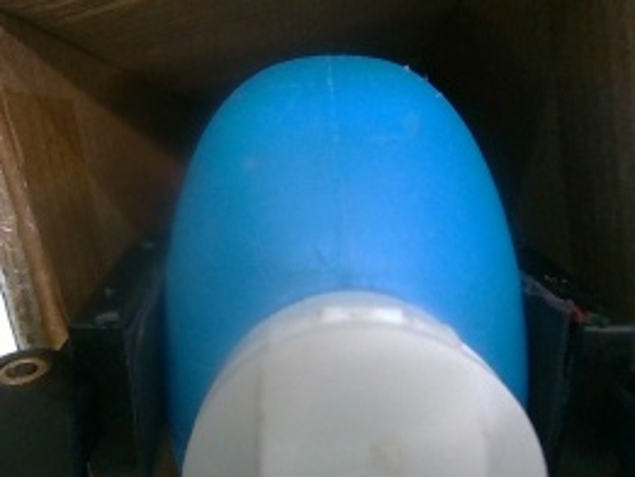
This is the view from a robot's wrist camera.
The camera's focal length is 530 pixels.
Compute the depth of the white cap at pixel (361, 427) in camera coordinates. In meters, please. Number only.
0.054
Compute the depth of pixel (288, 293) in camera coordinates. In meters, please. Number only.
0.070
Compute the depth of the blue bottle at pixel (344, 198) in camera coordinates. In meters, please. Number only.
0.075
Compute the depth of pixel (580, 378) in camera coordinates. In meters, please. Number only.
0.072
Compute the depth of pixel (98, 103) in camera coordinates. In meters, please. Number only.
0.111
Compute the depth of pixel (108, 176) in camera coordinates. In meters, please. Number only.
0.109
